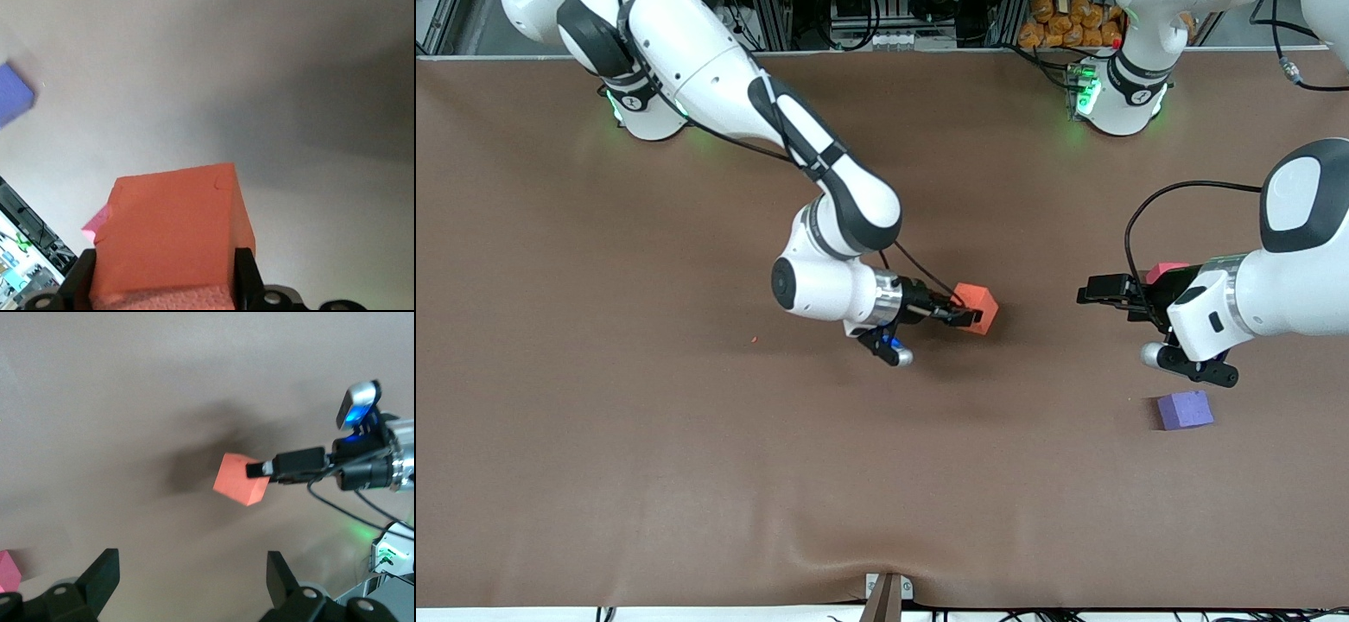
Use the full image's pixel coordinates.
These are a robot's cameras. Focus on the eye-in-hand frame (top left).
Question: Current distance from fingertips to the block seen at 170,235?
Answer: ~28 millimeters.

